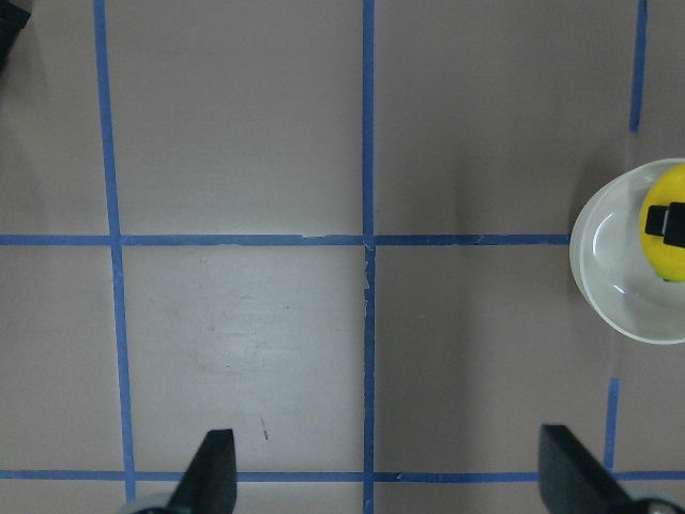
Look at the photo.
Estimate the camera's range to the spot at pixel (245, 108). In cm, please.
44.9 centimeters
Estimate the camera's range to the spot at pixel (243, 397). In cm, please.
49.6 centimeters
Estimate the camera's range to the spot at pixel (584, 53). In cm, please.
44.1 centimeters
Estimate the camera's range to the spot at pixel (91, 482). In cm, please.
51.2 centimeters
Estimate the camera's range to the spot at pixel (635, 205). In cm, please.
45.0 centimeters
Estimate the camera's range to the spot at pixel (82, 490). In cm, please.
51.5 centimeters
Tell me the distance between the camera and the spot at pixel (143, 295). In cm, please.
48.0 centimeters
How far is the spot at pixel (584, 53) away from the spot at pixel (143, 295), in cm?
46.1 centimeters
